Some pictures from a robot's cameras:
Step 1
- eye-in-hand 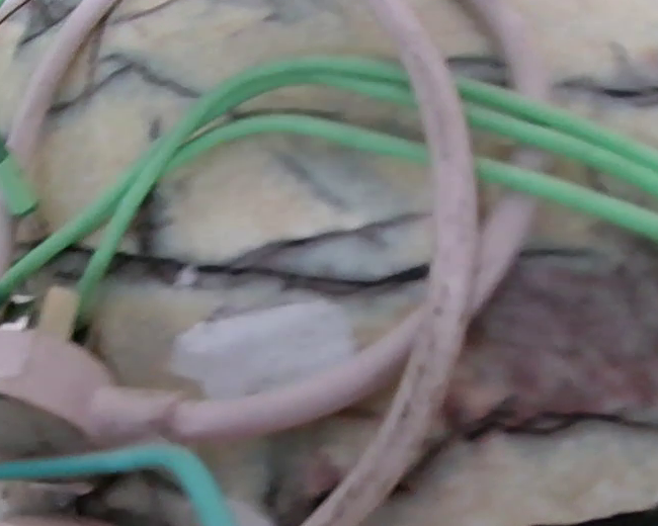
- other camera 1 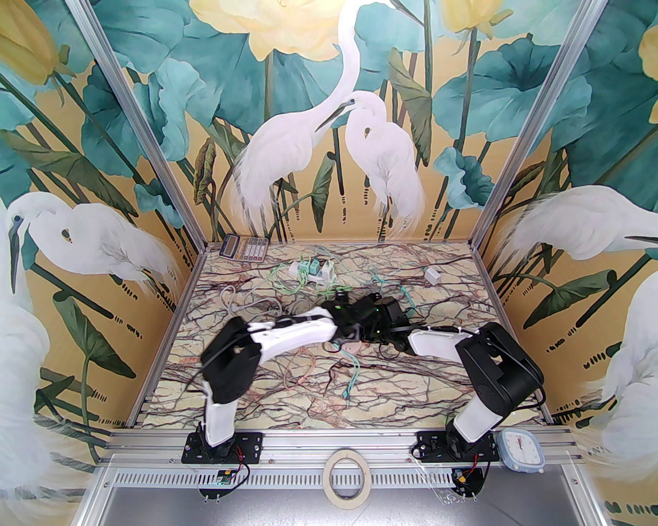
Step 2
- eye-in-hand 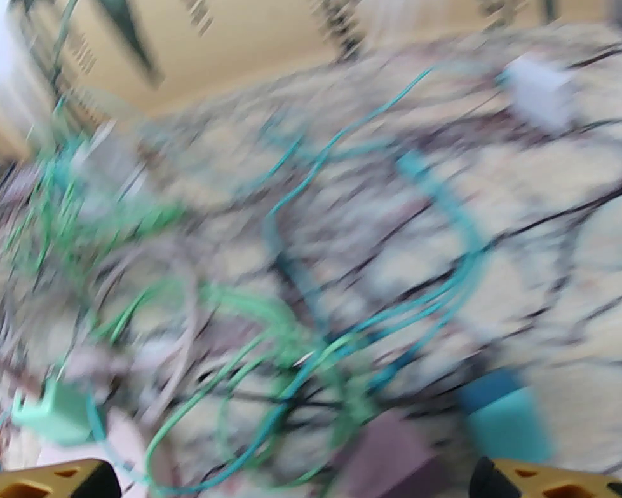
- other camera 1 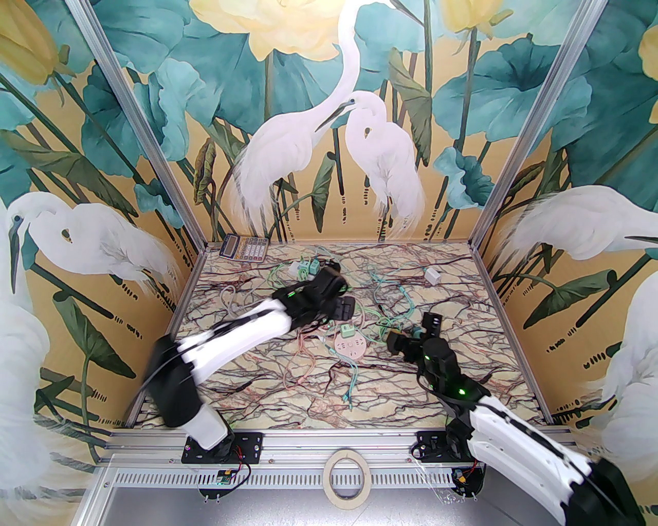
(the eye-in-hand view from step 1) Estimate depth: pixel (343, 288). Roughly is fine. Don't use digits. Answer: One hundred twenty-one millimetres.
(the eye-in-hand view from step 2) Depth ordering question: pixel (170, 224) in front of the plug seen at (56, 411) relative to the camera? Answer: No.
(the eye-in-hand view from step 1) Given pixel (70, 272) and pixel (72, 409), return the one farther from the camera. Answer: Pixel (70, 272).
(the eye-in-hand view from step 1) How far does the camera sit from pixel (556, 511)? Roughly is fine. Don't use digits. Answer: Ninety-eight millimetres.
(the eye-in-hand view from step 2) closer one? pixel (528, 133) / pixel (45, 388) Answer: Pixel (45, 388).
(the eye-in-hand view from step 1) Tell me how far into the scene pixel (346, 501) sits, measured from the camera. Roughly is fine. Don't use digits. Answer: One hundred five millimetres.
